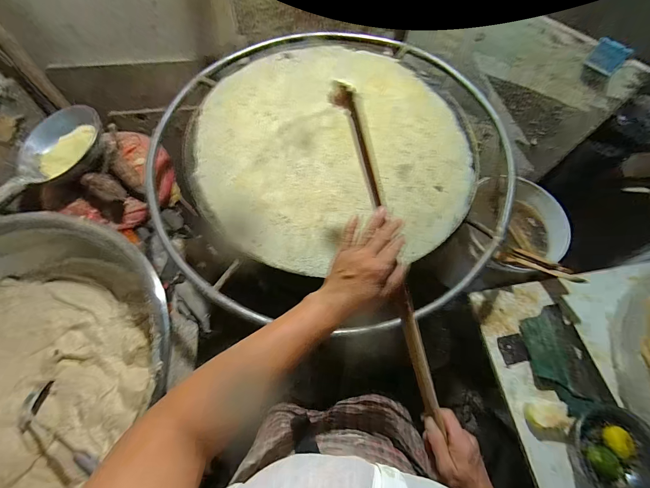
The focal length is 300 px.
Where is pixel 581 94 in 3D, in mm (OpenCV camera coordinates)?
(647, -378, 750)

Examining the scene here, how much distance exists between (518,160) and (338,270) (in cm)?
85.3

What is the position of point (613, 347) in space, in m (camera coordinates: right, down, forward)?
(0.649, 0.233, 0.668)

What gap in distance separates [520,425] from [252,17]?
4.094 ft

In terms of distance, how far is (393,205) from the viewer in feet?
1.98

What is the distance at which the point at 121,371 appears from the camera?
606 mm

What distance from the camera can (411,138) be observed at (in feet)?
2.23

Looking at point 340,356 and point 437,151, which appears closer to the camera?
point 437,151

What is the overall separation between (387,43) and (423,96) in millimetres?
230

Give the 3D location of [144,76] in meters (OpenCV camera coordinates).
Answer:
(-0.612, -0.565, 1.004)

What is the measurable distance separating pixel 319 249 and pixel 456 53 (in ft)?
2.48

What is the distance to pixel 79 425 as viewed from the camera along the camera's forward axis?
562 millimetres

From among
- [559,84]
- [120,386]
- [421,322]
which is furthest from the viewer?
[421,322]

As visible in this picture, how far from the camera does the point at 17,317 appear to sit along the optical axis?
0.65 metres

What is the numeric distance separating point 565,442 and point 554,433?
0.02 meters

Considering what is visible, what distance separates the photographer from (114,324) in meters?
0.66

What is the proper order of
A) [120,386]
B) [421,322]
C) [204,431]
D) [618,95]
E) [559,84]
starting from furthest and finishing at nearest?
[421,322] > [559,84] > [618,95] > [120,386] > [204,431]

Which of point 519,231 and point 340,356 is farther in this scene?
point 340,356

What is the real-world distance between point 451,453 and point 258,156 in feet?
2.01

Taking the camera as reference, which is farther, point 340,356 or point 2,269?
point 340,356

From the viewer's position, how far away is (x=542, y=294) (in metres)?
0.70

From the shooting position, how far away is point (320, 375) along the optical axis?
4.051ft

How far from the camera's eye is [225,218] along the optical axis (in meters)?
0.58
